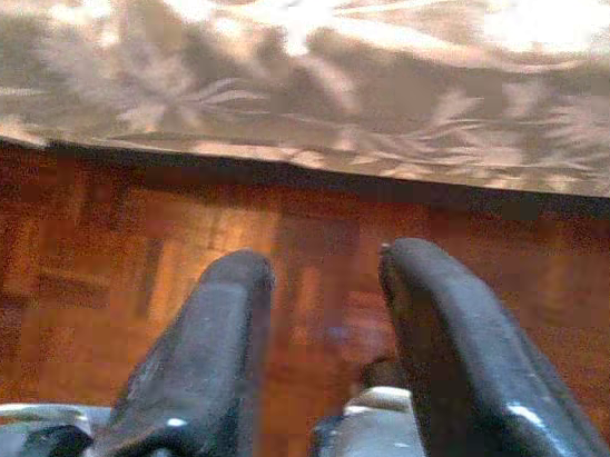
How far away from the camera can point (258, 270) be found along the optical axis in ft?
0.281

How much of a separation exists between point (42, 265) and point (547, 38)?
811mm

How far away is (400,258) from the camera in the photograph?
9.1 centimetres

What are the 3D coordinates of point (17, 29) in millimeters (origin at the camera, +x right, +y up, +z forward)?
(-242, 167, 384)

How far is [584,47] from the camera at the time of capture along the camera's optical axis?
0.998 ft

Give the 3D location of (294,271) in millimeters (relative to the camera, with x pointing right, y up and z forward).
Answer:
(-18, -69, 705)

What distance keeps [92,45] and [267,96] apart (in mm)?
153

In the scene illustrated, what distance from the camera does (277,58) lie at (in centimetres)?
36.1

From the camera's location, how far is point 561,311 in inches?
25.89

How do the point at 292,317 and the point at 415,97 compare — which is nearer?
the point at 415,97

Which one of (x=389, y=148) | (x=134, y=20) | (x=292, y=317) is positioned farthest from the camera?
(x=292, y=317)

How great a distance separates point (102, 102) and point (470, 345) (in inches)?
20.59

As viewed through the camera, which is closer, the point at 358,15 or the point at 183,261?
the point at 358,15

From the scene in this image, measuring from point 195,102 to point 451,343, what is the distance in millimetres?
442

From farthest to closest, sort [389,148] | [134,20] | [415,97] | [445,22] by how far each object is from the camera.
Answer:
[389,148] → [415,97] → [134,20] → [445,22]

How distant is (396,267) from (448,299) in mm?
23

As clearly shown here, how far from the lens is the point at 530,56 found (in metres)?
0.319

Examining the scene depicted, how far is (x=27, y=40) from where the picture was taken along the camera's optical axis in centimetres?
39.7

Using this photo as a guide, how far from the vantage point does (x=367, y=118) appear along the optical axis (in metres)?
0.432

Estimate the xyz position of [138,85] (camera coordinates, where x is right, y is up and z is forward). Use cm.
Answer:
(-16.5, 14.1, 44.6)

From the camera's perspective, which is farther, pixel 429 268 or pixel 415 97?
pixel 415 97

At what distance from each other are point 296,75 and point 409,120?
0.391ft

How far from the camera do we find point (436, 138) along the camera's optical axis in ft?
1.474
